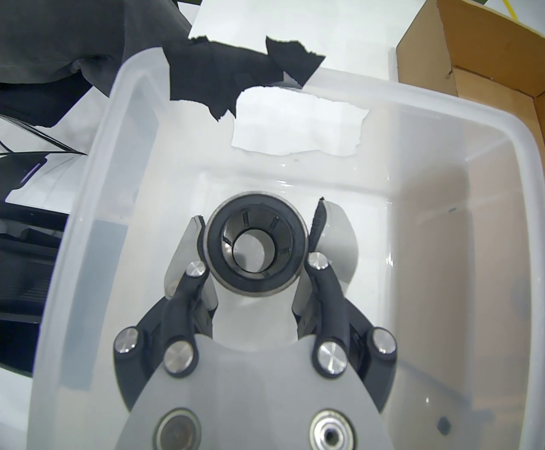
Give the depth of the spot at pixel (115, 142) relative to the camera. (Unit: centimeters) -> Maybe 7.8 centimeters.
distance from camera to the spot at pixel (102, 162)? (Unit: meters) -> It's roughly 0.075 meters from the lens.
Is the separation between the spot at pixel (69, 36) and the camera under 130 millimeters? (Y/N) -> N
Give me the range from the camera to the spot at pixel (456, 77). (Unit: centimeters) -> I'd say 21.5 centimeters.
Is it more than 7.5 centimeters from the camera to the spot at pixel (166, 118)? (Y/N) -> Y
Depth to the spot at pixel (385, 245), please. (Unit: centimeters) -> Close to 17.3 centimeters.
